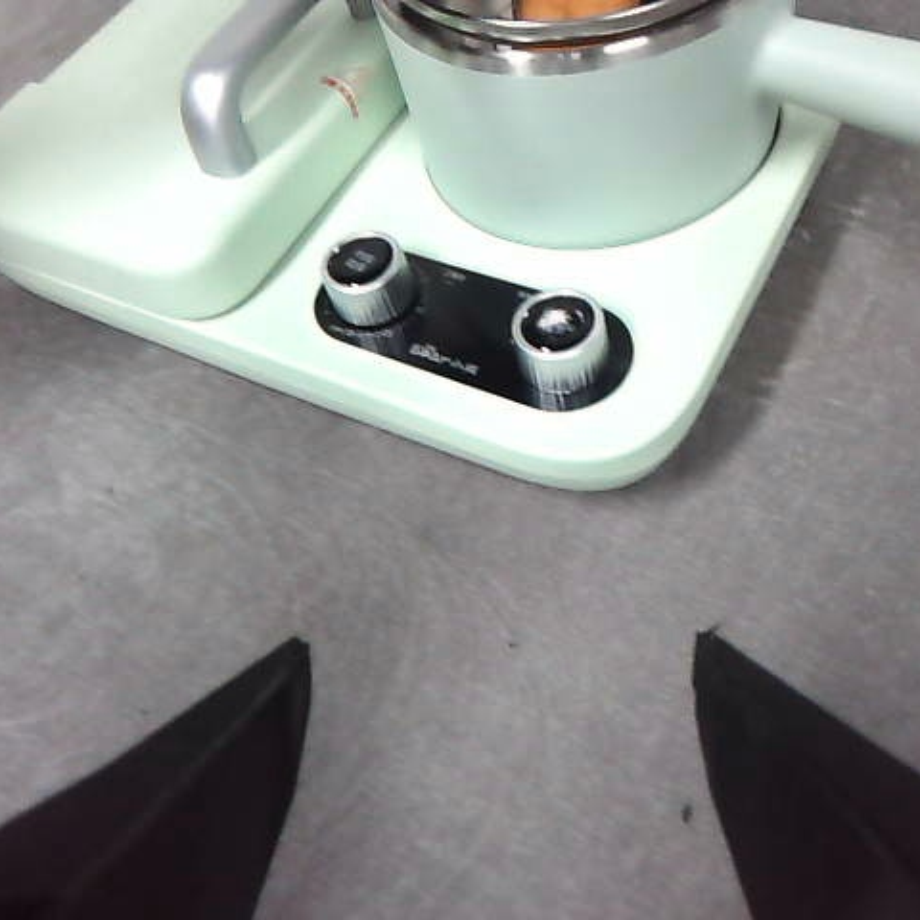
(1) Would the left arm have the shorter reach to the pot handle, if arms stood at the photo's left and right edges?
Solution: no
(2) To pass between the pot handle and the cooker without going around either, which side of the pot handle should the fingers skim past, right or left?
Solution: left
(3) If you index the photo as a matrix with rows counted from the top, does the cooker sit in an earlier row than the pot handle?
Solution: no
